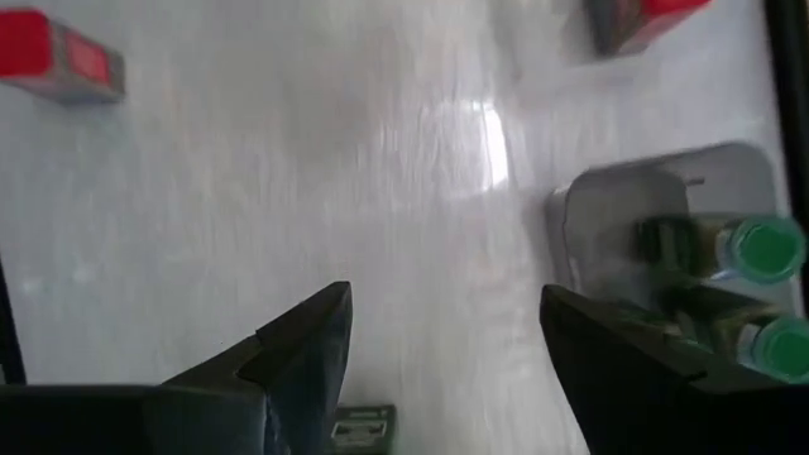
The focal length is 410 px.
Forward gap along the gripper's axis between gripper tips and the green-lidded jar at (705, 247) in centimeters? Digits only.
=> 16.0
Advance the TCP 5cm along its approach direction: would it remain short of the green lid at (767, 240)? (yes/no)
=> Yes
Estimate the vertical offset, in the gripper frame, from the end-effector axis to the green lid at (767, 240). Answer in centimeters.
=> down by 3.7
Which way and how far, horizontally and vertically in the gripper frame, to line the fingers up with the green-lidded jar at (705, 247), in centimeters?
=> right by 19.3 and down by 5.3
